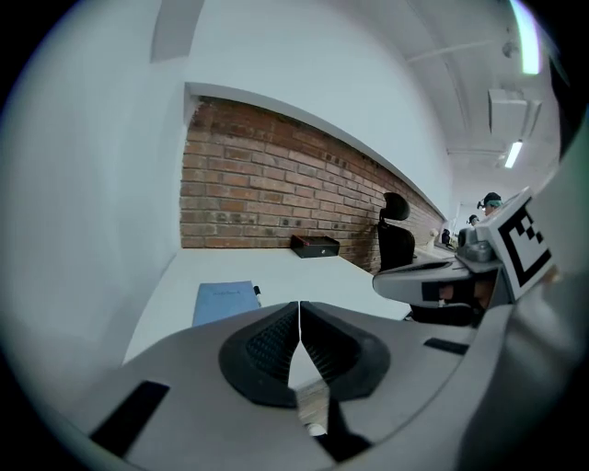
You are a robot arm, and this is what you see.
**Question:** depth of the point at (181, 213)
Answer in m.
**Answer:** 0.502 m

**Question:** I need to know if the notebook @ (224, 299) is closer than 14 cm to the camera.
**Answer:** No

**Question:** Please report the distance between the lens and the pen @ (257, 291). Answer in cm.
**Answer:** 36.5 cm

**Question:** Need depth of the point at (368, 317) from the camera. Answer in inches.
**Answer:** 2.8 in

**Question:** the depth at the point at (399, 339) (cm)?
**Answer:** 4.6 cm

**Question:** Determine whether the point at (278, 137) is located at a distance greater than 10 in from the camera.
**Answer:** Yes

